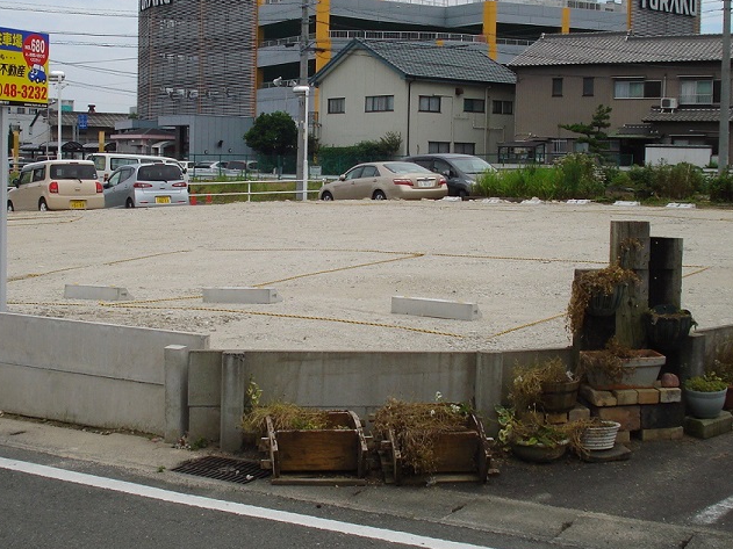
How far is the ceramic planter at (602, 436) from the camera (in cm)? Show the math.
Edges: (579, 436), (617, 436)
Real span: about 26.8 cm
Apparent span = 617 - 579 = 38 px
Focal length: about 940 px
Depth = focal length * real span / apparent span = 940 * 26.8 / 38 = 662.9 cm
